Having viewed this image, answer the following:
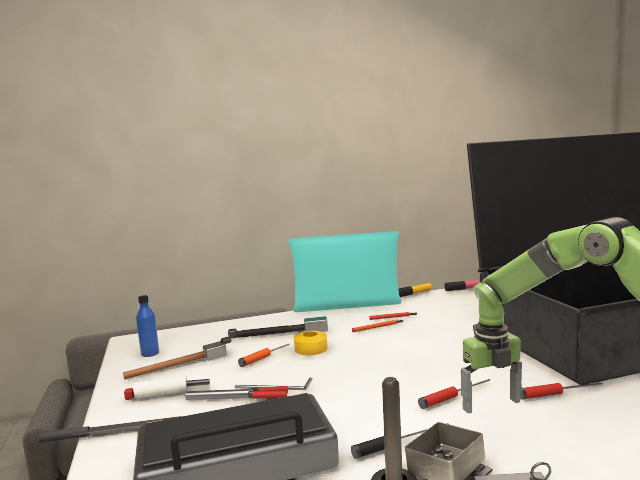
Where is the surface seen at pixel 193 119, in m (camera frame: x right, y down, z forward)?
(-0.720, -0.686, 3.000)

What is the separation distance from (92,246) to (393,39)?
2.165 m

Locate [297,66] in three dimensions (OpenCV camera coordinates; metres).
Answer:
(-0.133, -1.024, 3.112)

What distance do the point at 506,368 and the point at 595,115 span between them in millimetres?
2815

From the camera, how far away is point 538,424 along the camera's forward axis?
4.350 feet

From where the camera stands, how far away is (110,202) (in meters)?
2.950

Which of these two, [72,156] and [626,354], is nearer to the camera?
[626,354]

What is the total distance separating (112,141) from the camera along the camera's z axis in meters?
2.902

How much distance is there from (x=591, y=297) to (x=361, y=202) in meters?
1.577

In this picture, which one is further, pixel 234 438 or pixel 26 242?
pixel 26 242

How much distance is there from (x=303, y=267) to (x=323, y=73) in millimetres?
1433

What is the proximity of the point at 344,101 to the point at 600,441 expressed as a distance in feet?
7.999

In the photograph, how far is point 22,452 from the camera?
2.658 meters

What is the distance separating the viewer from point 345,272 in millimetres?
2277

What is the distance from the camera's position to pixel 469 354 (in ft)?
3.503

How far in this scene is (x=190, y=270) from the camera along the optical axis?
3.134 metres

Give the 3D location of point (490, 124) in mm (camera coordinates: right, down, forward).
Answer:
(1140, -772, 3525)

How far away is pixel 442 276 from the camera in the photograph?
3.612m

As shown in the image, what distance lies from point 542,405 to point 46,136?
8.774 feet

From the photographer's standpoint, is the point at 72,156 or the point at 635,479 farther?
the point at 72,156

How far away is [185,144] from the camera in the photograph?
3.010 meters

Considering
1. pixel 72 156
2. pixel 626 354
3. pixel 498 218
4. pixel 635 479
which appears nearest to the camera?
pixel 635 479

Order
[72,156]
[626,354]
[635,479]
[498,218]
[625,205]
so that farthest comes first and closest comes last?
[72,156], [625,205], [498,218], [626,354], [635,479]
